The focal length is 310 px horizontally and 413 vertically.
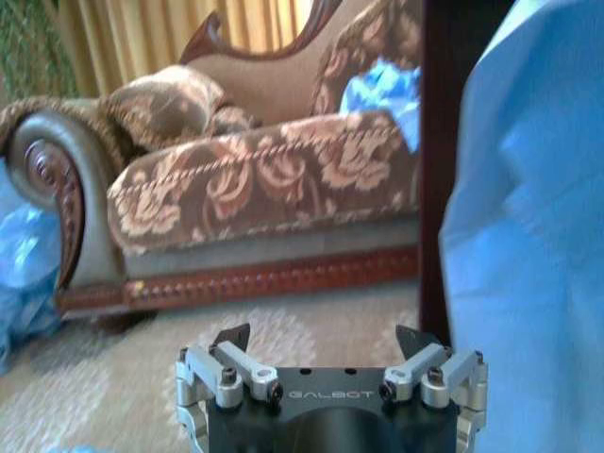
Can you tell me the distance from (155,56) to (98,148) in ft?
5.553

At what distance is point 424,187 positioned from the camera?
558 millimetres

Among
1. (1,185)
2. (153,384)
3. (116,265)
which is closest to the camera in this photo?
(153,384)

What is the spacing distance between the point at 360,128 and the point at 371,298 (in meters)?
0.453

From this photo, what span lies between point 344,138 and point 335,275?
13.08 inches

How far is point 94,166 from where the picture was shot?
955 millimetres

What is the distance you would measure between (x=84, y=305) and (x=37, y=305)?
255 mm

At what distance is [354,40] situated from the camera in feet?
4.573

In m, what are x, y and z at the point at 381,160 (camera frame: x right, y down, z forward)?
(0.212, -0.149, 0.852)

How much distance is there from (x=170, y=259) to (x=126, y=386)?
30.8 cm

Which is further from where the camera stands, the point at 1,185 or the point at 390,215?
the point at 1,185

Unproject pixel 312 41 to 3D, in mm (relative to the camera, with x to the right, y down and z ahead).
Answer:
(41, -778, 1670)

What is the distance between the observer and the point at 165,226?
0.908m

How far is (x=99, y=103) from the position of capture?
3.337 ft

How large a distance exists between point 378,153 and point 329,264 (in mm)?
310

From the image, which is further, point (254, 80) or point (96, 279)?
point (254, 80)

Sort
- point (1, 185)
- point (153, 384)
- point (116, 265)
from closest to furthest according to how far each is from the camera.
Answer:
1. point (153, 384)
2. point (116, 265)
3. point (1, 185)

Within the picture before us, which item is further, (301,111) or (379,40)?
(301,111)

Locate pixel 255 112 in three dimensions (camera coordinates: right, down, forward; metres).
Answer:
(-0.265, -0.477, 1.630)

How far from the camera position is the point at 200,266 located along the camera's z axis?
3.385 feet

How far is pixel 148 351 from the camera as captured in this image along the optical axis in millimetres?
1021

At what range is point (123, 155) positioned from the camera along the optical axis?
40.04 inches

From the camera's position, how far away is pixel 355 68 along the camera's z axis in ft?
4.493
